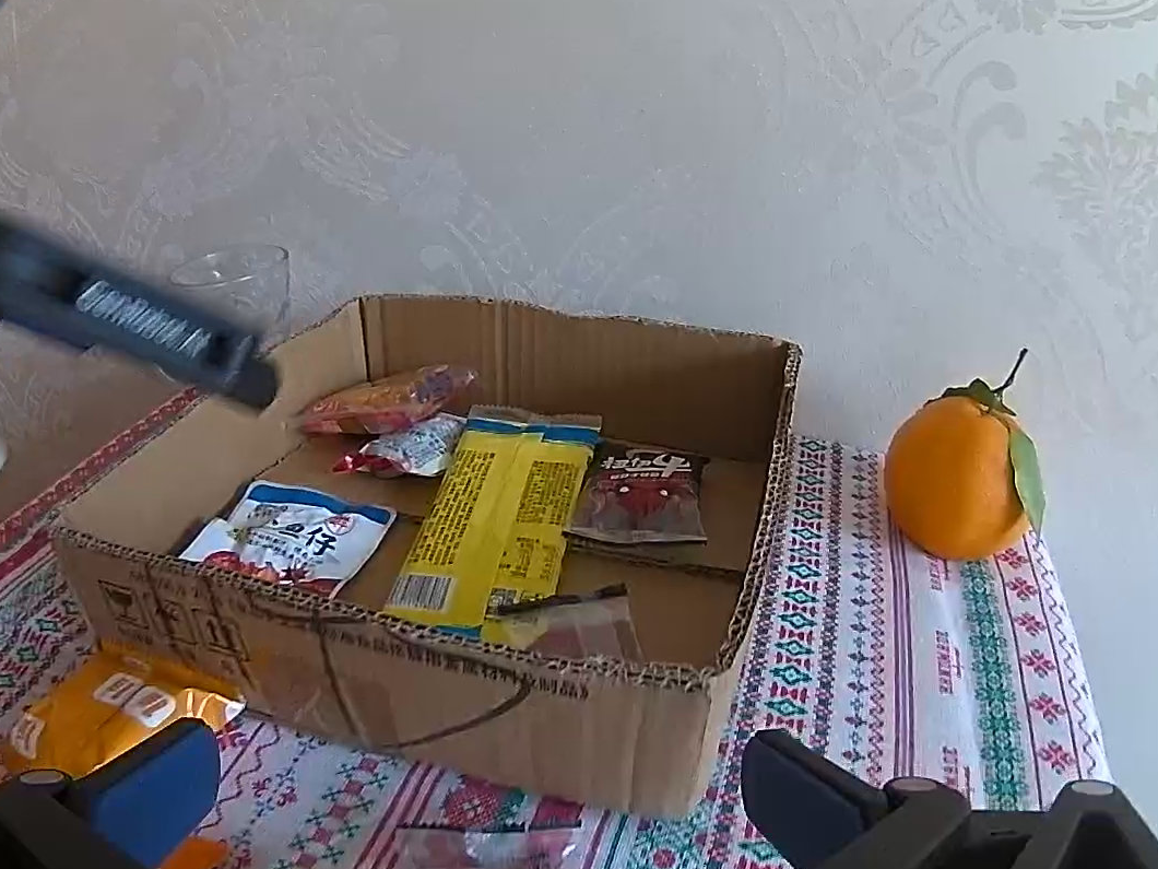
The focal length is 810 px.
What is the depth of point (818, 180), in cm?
37.6
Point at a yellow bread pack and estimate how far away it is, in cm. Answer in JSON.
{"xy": [118, 697], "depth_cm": 26.1}
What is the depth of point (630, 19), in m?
0.362
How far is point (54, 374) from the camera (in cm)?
66.1
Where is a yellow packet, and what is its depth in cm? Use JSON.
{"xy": [488, 544], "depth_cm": 33.3}
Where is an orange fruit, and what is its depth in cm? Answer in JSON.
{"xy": [956, 460], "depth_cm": 33.5}
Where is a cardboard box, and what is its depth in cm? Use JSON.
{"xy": [598, 731], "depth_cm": 22.2}
